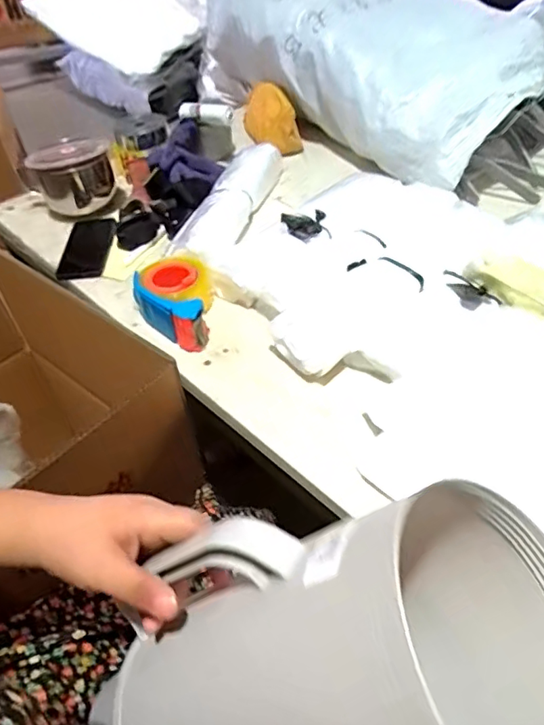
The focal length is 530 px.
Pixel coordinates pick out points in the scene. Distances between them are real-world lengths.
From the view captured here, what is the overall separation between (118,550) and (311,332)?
0.403m

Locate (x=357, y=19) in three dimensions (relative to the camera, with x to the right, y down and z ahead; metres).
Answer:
(0.156, -0.625, 0.972)

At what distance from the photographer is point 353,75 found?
943mm

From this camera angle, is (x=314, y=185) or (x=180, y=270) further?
(x=314, y=185)

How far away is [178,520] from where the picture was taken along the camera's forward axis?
33.7cm

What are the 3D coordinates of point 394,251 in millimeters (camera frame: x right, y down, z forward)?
(177, -161, 773)

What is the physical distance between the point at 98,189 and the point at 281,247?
415 mm

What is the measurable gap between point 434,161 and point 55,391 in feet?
2.618

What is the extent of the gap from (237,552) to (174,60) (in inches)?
94.93

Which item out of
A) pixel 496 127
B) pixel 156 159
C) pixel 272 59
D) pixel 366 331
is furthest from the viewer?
pixel 272 59

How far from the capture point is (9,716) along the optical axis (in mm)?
238

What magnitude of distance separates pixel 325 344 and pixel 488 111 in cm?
50.6

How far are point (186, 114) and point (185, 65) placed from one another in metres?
1.489

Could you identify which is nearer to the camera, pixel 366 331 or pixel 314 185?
pixel 366 331

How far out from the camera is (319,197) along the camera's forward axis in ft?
2.909

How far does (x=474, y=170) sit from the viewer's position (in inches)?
37.06

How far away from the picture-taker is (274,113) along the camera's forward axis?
42.33 inches

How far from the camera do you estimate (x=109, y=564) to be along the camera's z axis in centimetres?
32.8

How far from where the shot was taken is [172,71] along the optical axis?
229.9 cm

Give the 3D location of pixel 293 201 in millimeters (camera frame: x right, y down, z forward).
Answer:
(41, -310, 1023)

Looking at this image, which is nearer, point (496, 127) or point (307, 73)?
point (496, 127)

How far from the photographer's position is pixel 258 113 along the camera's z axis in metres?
1.125

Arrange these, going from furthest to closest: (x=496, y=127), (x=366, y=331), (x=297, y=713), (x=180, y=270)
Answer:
(x=496, y=127)
(x=180, y=270)
(x=366, y=331)
(x=297, y=713)
